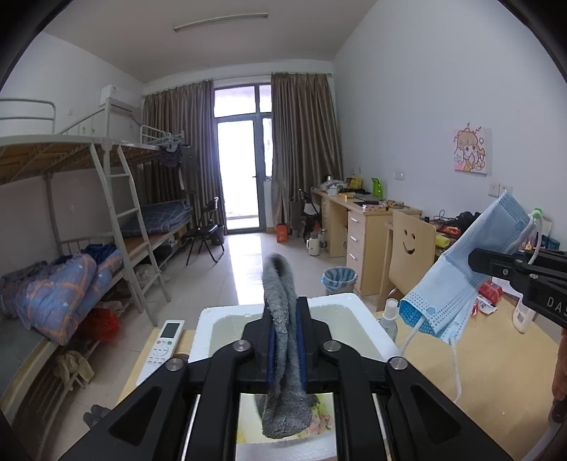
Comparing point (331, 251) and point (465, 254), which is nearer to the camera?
point (465, 254)

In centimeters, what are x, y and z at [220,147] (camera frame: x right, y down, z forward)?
(-105.7, -165.1, 324.6)

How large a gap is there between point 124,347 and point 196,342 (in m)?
1.586

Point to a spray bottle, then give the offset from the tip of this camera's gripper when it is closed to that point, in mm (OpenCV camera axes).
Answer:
[390, 316], offset (150, 63, 143)

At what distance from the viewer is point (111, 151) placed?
130.3 cm

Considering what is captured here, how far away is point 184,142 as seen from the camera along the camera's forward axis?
289.2cm

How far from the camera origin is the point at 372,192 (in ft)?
8.027

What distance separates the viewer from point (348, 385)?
0.056 metres

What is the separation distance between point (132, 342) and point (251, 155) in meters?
3.139

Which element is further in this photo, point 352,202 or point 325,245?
point 325,245

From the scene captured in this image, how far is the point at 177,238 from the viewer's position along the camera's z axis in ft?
9.395

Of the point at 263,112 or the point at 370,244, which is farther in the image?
the point at 263,112

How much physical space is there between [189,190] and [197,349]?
3293mm

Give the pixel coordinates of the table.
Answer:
(496, 369)

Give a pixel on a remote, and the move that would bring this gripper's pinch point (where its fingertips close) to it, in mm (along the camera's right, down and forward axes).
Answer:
[165,342], offset (-228, 148, 212)

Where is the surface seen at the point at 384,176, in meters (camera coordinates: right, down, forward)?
(1.077, -0.756, 2.094)

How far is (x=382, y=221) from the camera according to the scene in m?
1.528

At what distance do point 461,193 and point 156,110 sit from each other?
166.79 inches

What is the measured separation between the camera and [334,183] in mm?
2712

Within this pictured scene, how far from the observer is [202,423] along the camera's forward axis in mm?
40

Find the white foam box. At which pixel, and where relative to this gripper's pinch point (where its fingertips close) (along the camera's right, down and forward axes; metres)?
(349,301), offset (0.072, 0.026, 0.101)

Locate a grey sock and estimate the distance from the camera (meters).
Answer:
(280, 319), 0.098 meters
